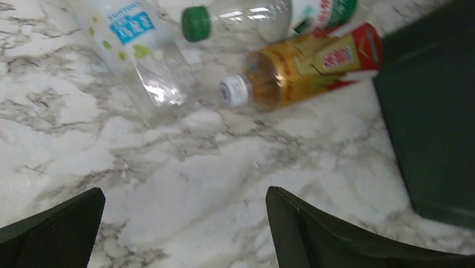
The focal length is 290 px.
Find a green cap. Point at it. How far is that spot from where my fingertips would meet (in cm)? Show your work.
Where the fingertips would meet: at (184, 193), depth ≈ 14.9 cm
Green cap: at (196, 21), depth ≈ 26.7 cm
Ahead = object depth − fingertip depth = 26.7 − 14.9 = 11.8 cm
Right of the fingertips ≈ 0.6 cm
Down from the fingertips ≈ -14.6 cm
Straight-line distance = √(ahead² + right² + down²) = √(11.8² + 0.6² + (-14.6)²) = 18.8 cm
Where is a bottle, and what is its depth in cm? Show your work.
Pixel: (309, 65)
Opposite edges: (291, 39), (310, 96)
Span in pixels = √((310 − 291)² + (96 − 39)²) = 60 px
Physical span ≈ 6.1 cm
Depth = focal length × physical span ÷ span in pixels = 290 × 6.1 ÷ 60 = 29.5 cm
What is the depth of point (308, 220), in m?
0.10
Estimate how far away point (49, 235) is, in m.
0.09
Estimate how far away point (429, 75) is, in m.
0.32
